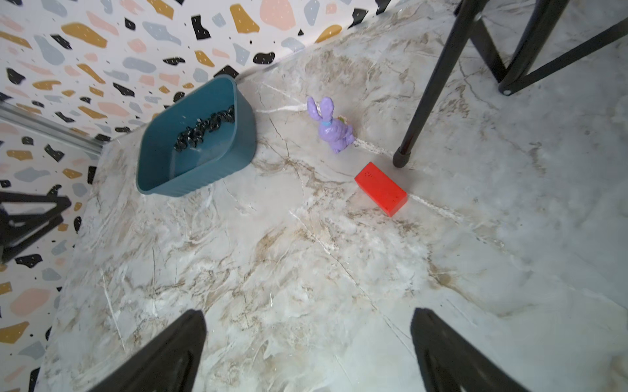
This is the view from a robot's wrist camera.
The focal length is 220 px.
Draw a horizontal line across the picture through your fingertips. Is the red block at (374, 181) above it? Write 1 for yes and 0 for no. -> 1.
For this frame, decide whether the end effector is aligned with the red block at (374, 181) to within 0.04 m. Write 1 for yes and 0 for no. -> 0
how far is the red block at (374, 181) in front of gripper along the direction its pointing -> Something like 6.8 in.
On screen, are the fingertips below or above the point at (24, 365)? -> In the camera image, the fingertips are above the point at (24, 365).
